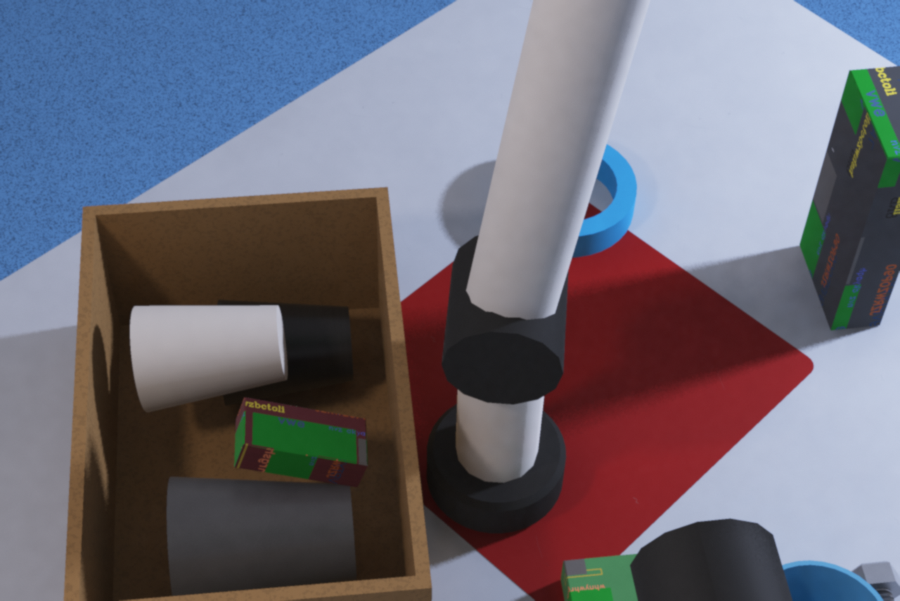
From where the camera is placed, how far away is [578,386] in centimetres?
112.4

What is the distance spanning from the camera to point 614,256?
3.931 ft

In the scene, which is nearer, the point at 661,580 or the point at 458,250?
the point at 661,580

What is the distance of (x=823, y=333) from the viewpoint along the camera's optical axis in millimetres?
1157

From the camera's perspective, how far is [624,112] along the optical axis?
4.243 feet

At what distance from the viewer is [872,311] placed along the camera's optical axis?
1.147m

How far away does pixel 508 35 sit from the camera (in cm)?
134.8

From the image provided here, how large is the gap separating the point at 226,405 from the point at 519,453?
0.678ft

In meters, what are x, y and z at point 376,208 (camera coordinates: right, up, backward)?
(-0.049, 0.061, -1.079)

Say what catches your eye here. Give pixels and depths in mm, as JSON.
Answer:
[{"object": "box", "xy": [300, 443], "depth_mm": 969}]

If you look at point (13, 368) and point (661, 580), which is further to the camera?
point (13, 368)

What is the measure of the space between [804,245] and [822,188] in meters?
0.065

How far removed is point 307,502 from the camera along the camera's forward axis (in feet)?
3.180

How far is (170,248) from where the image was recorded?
1088 millimetres

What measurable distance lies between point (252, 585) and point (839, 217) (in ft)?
1.554

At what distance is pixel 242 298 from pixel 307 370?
9.8cm

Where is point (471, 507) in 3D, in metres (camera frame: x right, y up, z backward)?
(0.014, -0.131, -1.025)

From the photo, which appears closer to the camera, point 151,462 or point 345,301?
point 151,462
